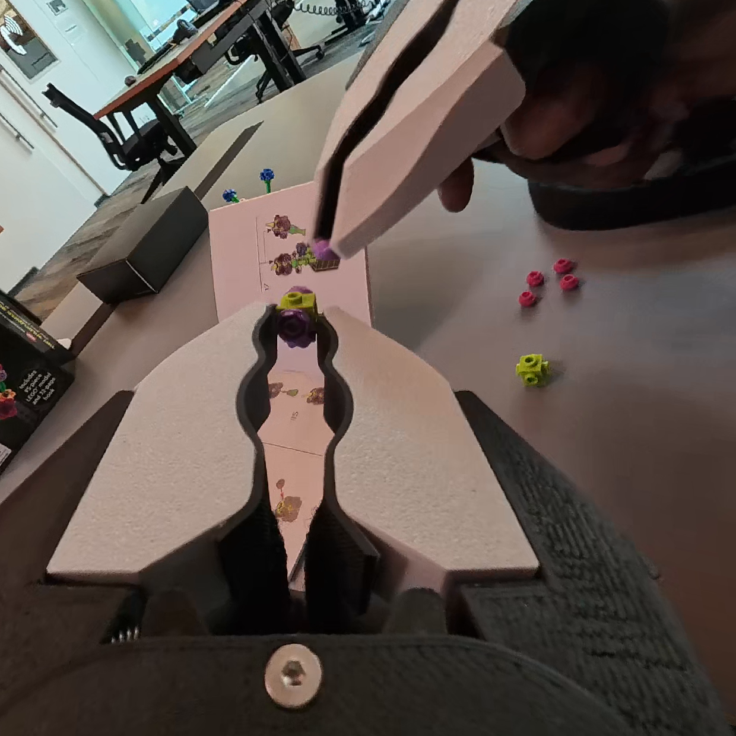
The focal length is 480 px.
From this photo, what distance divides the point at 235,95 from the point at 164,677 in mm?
5534

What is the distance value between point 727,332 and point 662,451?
5.2cm

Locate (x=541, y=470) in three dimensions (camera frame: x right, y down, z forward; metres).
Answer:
(0.027, 0.016, 0.083)

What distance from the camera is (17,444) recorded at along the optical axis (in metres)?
0.375

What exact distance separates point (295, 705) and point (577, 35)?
0.468ft

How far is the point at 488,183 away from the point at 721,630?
250 millimetres

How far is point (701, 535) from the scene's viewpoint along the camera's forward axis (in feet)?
0.495

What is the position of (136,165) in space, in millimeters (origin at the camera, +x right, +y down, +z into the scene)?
(-1644, -1424, 3077)

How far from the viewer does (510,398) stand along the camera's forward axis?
0.204 m

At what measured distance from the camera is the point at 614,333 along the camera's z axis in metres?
0.203

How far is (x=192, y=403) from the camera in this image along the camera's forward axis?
0.088 m

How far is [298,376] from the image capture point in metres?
0.266

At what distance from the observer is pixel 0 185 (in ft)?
12.538

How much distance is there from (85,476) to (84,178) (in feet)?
18.467

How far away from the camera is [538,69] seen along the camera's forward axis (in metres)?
0.108

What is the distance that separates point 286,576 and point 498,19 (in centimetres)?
19.2

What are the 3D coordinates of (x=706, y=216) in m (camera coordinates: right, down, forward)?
(0.137, -0.064, 0.220)

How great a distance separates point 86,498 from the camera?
0.068 metres
